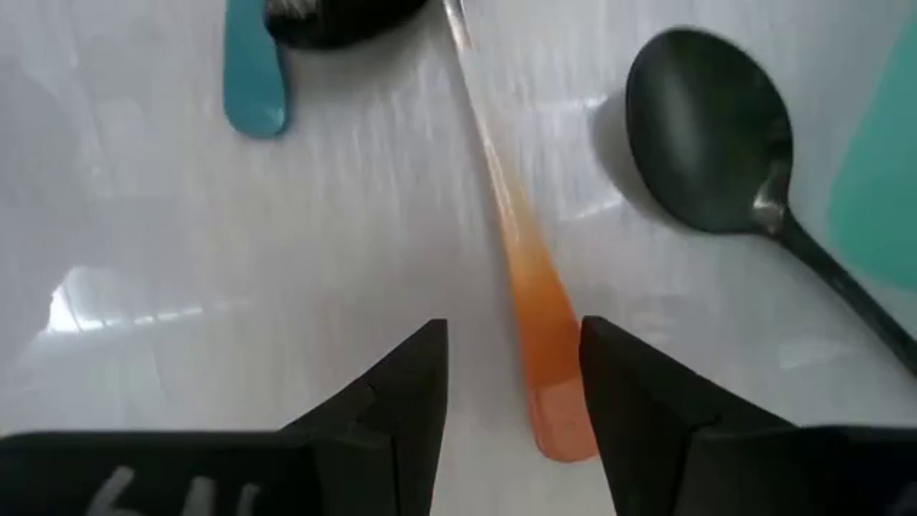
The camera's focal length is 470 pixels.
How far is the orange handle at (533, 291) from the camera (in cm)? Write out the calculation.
Actual size ≈ 1.4 cm
Endpoints: (512, 295), (563, 286)
Apparent size = √((563 − 512)² + (295 − 286)²) = 52 px
Distance from the camera = focal length × actual size / apparent size = 470 × 1.4 / 52 = 12.7 cm
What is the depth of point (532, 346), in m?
0.12
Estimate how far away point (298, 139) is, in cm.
12.8
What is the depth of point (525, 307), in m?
0.12
